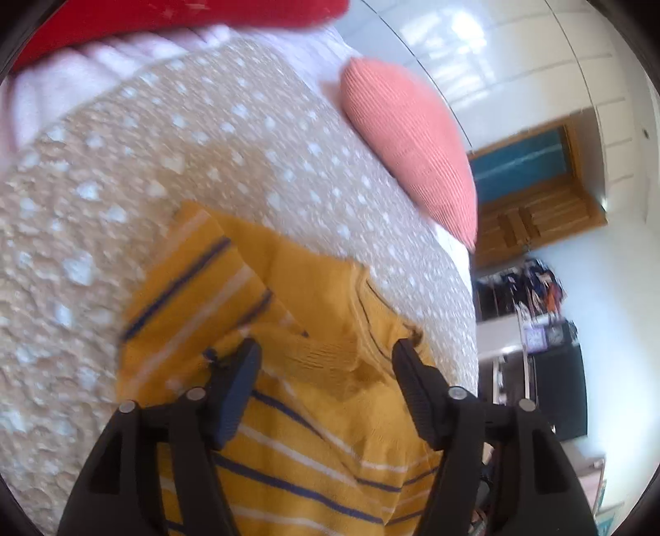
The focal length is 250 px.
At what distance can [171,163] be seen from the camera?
0.143 m

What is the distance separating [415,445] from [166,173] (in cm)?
38.3

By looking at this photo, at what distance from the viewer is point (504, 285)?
2.039 metres

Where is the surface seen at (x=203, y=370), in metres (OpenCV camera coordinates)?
(-0.069, 0.053, 0.120)

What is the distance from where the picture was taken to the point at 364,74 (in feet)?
0.923

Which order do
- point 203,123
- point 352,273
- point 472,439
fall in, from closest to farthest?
point 472,439
point 203,123
point 352,273

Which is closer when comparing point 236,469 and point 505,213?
point 236,469

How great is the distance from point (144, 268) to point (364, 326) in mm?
192

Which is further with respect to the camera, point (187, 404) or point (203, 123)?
point (203, 123)

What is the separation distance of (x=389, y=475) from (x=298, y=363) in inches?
7.48

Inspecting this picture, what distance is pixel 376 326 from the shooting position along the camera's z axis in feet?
0.831

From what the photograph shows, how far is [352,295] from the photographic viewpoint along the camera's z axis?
232 mm

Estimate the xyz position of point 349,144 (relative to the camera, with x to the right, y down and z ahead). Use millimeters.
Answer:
(32, -194, 339)

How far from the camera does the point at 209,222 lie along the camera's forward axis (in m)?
0.140

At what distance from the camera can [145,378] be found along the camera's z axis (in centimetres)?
9.9

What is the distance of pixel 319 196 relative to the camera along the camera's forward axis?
0.261 metres

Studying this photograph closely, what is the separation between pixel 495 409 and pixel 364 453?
18.5cm

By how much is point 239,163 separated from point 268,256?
0.087 metres

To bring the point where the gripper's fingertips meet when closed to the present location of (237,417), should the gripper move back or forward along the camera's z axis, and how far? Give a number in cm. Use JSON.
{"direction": "back", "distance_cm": 5.8}

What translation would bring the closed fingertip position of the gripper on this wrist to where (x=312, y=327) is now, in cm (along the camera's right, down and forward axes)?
(-1.2, 0.7, 6.4)

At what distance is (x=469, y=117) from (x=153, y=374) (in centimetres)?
253.9

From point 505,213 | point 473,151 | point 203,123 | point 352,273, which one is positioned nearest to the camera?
point 203,123

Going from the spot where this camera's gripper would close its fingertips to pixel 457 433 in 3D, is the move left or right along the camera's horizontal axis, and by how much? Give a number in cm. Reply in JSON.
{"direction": "right", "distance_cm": 3.6}

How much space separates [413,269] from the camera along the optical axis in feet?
1.289

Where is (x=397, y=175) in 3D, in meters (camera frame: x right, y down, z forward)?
(0.127, -0.181, 0.428)

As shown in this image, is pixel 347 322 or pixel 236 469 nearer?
pixel 236 469

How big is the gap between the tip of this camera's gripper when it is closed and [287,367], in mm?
48
